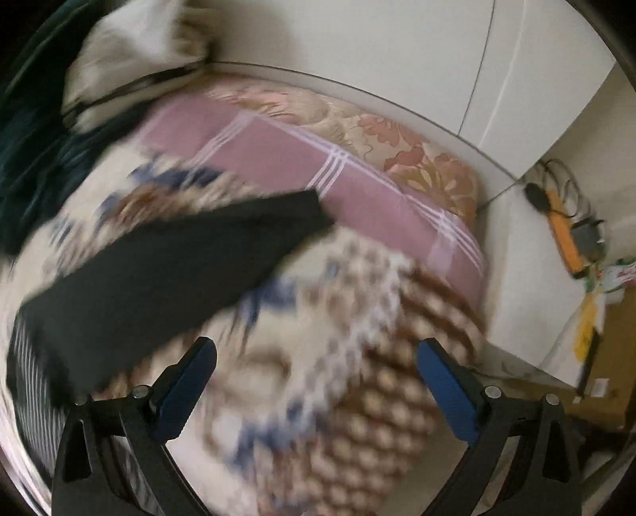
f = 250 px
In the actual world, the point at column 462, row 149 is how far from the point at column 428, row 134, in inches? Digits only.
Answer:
2.6
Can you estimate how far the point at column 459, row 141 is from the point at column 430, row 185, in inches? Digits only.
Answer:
4.6
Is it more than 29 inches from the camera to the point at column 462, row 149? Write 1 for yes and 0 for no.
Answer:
0
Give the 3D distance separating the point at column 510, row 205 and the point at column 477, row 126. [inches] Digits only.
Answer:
5.9
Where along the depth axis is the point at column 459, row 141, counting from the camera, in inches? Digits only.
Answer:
12.6
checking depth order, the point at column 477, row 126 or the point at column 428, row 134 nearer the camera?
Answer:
point at column 477, row 126
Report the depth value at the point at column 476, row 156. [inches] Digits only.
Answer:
12.6
